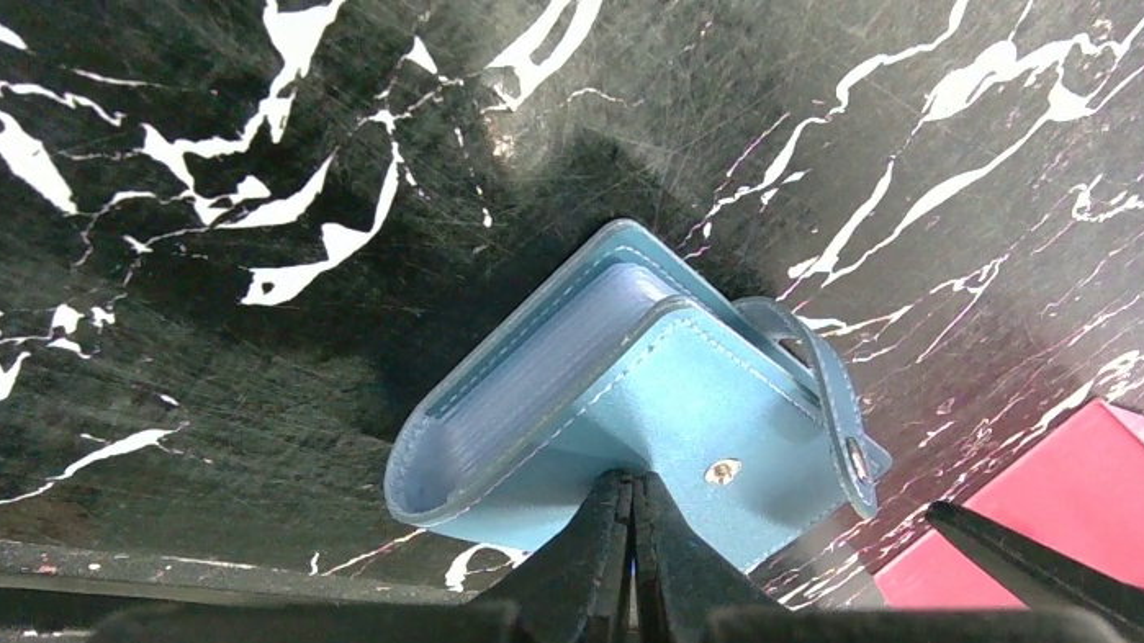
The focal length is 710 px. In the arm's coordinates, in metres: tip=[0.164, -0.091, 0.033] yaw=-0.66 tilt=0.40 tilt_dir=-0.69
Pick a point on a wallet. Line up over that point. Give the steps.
Wallet: at (635, 375)
Spot straight below the gripper: (584, 391)
Gap right in the image ≈ 0.001 m
Gap up in the image ≈ 0.035 m
Image right, in the arm's axes = (cos(yaw), sin(yaw)) = (cos(-0.66), sin(-0.66)) = (0.790, -0.613)
Image up, in the arm's axes = (-sin(yaw), cos(yaw)) = (0.613, 0.790)
Move = gap right × image right + gap up × image up = 0.001 × (0.790, -0.613) + 0.035 × (0.613, 0.790) = (0.022, 0.027) m
Goal = tip + move = (0.164, -0.091) + (0.022, 0.027) = (0.186, -0.064) m
Length of the move = √(0.022² + 0.027²) = 0.035 m
Lined up before the move (within 0.02 m)? 0.035 ≥ 0.02, so no
